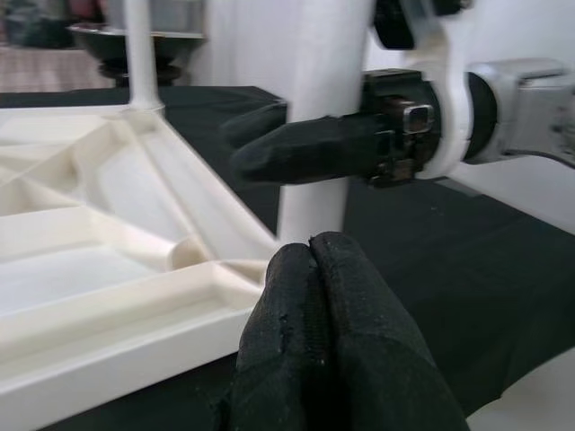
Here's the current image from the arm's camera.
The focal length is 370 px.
What's the z-distance of the spot at x=314, y=23 from the camera? Answer in a sentence. Looking through the camera, the spot at x=314, y=23 is about 0.159 m away.
What depth does the camera see the spot at x=189, y=400 at? Answer in a sentence. Measured from the camera, the spot at x=189, y=400 is 0.192 m away.
The spot at x=353, y=67 and the spot at x=314, y=23: distance? Answer in a sentence. The distance of the spot at x=353, y=67 from the spot at x=314, y=23 is about 0.026 m.
What's the distance to the spot at x=353, y=67 from the camera position? Answer in a sentence. The photo places the spot at x=353, y=67 at a depth of 0.166 m.
How much more distant than the spot at x=534, y=329 is the spot at x=443, y=275? Answer in a sentence. The additional distance from the camera to the spot at x=443, y=275, beyond the spot at x=534, y=329, is 0.047 m.
The spot at x=549, y=293 from the spot at x=443, y=275, distance? Answer in a sentence. The spot at x=443, y=275 lies at a distance from the spot at x=549, y=293 of about 0.096 m.
I wonder if the spot at x=118, y=162 is further away from the camera than the spot at x=549, y=293. (yes/no) yes
